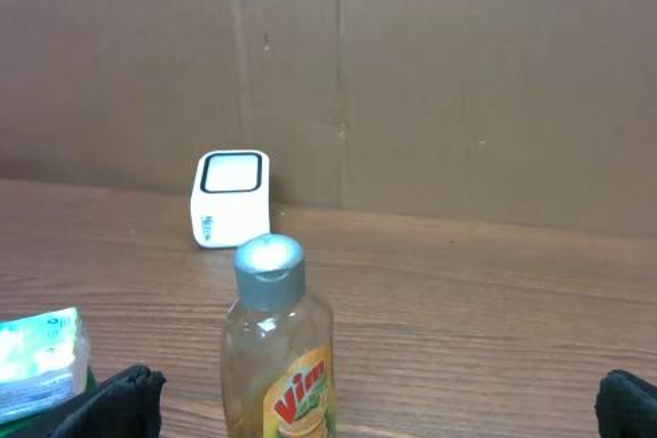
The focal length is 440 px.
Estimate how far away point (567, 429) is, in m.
0.307
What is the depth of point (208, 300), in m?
0.434
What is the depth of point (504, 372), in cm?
35.6
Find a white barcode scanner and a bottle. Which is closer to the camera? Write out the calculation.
White barcode scanner: at (230, 184), depth ≈ 53.3 cm
Bottle: at (276, 347), depth ≈ 19.8 cm
Depths: 19.8 < 53.3
Closer: bottle
